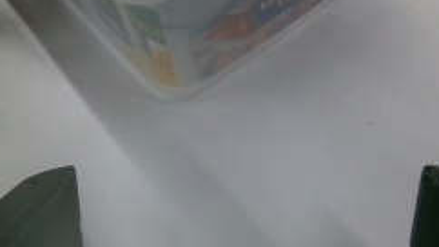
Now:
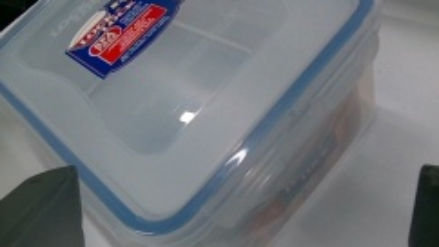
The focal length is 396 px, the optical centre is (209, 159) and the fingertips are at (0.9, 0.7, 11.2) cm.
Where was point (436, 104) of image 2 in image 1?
out of view
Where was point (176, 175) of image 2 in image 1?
out of view
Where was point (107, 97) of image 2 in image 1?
out of view
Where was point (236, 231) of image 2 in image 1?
[205, 24]
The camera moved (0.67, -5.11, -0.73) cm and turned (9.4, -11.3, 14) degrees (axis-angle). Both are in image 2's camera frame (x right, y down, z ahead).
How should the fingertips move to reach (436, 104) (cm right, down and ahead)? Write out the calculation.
Match in image 1: out of view, so can't triangulate
Depth by eye ≈ 17.5 cm
Right of the camera = (x − centre x) × depth / focal length = (436 − 209) × 17.5 / 396 = 10.0 cm
Down from the camera = (y − centre y) × depth / focal length = (104 − 159) × 17.5 / 396 = -2.4 cm
Offset = (right, down, depth) − fingertips = (10.0, -2.4, 17.5) − (0.9, 0.7, 11.2) = (9.1, -3.1, 6.3) cm
Would closing now pinch that exact spot? no
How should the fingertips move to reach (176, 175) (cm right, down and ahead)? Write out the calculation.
Match in image 1: out of view, so can't triangulate
Depth by eye ≈ 12.5 cm
Right of the camera = (x − centre x) × depth / focal length = (176 − 209) × 12.5 / 396 = -1.0 cm
Down from the camera = (y − centre y) × depth / focal length = (175 − 159) × 12.5 / 396 = 0.5 cm
Offset = (right, down, depth) − fingertips = (-1.0, 0.5, 12.5) − (0.9, 0.7, 11.2) = (-1.9, -0.2, 1.3) cm
Would closing now pinch that exact spot? maybe
